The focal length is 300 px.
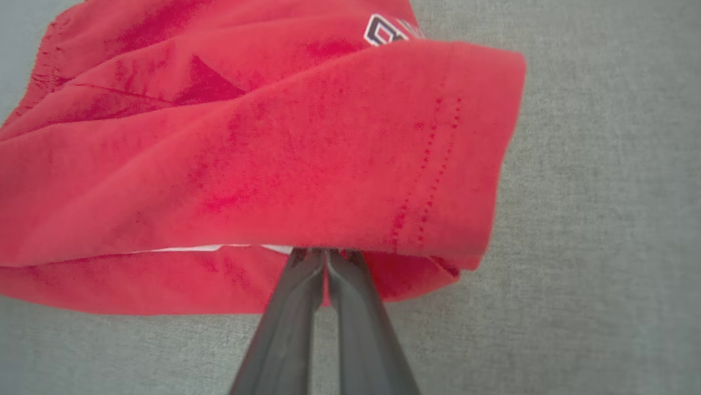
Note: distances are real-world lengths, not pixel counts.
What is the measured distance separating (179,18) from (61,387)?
20.6 cm

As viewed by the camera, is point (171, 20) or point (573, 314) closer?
point (573, 314)

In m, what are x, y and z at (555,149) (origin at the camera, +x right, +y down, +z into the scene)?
(0.090, -0.021, 0.134)

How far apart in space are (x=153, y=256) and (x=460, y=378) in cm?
14.9

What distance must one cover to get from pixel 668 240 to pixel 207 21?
222mm

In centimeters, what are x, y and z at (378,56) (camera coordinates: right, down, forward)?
(0.8, -3.9, 8.5)

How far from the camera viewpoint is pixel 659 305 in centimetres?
11.1

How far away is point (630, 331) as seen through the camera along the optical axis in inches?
4.36

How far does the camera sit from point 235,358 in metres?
0.13

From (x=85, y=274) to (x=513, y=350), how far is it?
0.686 ft

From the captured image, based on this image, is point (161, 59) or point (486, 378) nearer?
point (486, 378)

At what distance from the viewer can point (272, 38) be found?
0.12 metres

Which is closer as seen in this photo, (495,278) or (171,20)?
(495,278)

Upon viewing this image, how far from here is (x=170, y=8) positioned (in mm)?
149

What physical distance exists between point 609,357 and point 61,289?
0.854 ft

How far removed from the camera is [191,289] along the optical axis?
137 millimetres

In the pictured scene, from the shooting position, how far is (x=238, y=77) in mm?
120

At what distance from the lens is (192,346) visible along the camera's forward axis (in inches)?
5.31

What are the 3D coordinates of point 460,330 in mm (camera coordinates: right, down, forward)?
(45, 54, 120)

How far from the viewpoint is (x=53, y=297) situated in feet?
0.49

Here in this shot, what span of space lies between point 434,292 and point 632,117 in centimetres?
11.8
